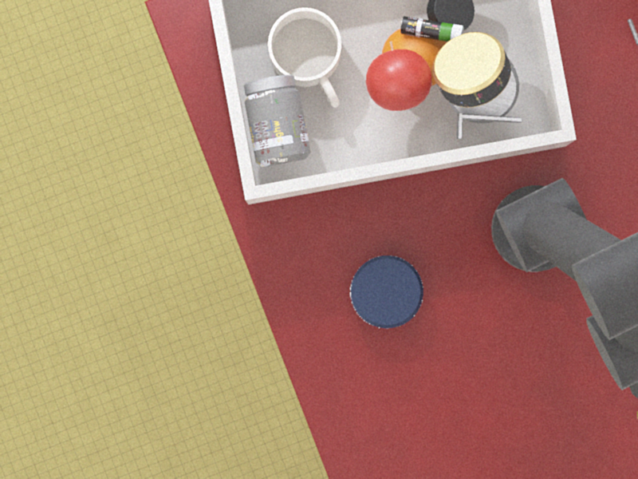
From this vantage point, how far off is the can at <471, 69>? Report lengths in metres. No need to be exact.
2.8 meters
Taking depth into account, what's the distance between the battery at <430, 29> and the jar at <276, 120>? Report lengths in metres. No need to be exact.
0.2 meters
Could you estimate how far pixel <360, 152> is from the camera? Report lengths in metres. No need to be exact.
3.0 meters
